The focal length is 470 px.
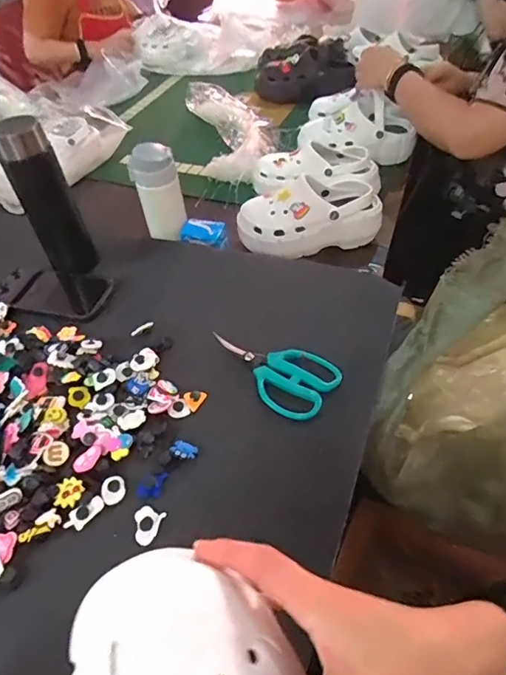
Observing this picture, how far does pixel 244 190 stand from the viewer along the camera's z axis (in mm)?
1015

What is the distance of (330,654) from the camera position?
25.7 cm

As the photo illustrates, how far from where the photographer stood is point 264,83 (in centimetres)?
136.2

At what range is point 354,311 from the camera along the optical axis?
66.9 centimetres

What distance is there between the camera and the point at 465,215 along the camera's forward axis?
1051mm

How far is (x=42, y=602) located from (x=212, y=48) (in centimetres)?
169.2

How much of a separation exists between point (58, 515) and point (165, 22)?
71.78 inches

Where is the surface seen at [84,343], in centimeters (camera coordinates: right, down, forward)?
(-19.9, 0.6, 56.7)

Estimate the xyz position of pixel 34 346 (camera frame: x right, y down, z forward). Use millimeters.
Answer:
(-256, 10, 562)

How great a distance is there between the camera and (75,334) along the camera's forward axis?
1.937 ft

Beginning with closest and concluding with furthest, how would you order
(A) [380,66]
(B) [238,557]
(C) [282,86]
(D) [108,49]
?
1. (B) [238,557]
2. (A) [380,66]
3. (C) [282,86]
4. (D) [108,49]

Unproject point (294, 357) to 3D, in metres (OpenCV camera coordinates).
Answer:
(0.046, 0.021, 0.530)

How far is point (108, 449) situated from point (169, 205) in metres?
0.42

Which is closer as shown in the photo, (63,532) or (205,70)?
(63,532)

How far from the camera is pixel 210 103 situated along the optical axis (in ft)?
4.17

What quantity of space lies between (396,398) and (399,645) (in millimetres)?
462

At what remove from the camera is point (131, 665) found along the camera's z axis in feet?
0.80

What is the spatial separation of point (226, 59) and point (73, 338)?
4.755ft

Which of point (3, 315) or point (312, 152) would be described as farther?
point (312, 152)

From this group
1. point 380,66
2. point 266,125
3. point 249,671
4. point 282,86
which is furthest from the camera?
point 282,86

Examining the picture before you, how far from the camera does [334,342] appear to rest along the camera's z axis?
70.4 cm

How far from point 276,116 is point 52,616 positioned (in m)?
1.25

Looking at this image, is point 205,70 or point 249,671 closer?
point 249,671
